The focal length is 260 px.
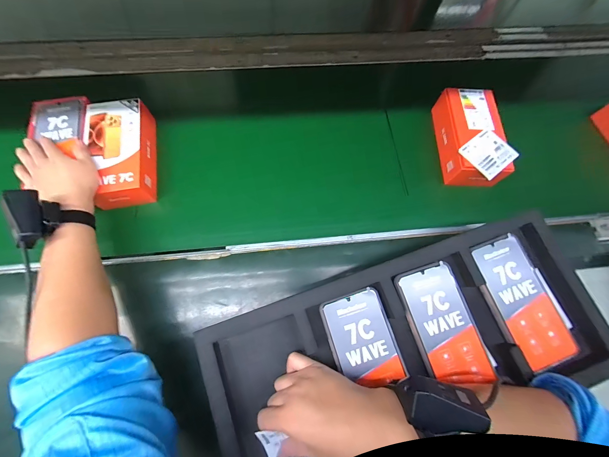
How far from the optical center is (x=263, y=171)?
741 mm

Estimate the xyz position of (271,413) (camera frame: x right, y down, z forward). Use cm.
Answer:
(-3.5, 19.6, 27.5)

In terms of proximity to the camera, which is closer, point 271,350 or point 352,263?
point 271,350

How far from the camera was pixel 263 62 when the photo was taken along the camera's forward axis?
2.012 feet

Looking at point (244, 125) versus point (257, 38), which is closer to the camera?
point (257, 38)

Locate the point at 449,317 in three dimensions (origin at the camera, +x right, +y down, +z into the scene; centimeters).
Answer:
(18.5, 11.4, 33.0)

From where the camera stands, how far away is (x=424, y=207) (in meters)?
0.51

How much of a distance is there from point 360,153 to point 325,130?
0.12m

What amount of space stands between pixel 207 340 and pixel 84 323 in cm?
14.8

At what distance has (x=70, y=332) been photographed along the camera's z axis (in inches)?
11.51

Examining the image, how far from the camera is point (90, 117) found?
1.476 feet

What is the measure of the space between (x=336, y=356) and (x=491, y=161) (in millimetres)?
412

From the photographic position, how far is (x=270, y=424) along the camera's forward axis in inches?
10.59

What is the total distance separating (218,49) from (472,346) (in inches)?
28.99

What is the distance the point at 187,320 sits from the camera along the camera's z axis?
404mm

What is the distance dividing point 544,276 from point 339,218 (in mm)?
408

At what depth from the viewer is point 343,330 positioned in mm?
322

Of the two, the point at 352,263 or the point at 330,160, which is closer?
the point at 352,263

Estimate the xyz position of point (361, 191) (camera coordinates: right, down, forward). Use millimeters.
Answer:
(137, -90, 621)

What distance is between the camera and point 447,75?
100.8 centimetres

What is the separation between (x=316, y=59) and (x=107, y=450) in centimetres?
73.9

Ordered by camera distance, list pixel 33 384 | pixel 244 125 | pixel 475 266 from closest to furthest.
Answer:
pixel 33 384 → pixel 475 266 → pixel 244 125

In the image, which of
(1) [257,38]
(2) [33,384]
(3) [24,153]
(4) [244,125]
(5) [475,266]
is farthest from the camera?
(4) [244,125]
